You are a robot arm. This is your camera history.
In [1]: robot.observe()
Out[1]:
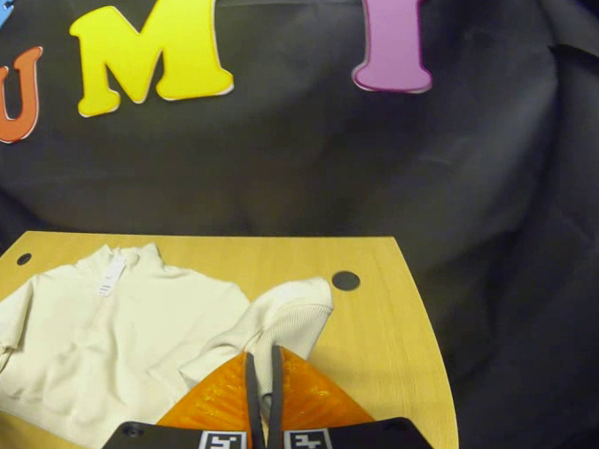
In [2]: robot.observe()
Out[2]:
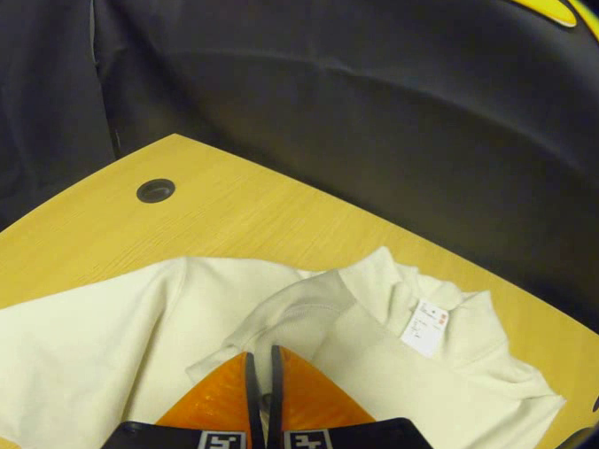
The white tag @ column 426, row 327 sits 22.8 cm from the camera.
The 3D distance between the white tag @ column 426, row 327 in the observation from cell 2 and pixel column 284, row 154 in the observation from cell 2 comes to 29.8 cm.
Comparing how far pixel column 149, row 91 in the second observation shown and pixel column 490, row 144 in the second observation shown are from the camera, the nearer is pixel column 490, row 144 in the second observation shown.
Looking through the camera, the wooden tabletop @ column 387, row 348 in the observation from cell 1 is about 39.2 cm away.
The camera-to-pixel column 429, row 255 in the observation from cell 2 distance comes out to 31.0 cm.
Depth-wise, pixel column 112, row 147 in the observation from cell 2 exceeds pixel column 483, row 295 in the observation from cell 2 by 31.8 cm.
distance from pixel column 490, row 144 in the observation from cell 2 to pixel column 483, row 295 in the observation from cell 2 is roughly 17.9 cm
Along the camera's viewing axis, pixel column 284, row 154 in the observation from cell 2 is 38.3 cm out.
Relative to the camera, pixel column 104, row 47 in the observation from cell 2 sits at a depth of 38.5 cm.
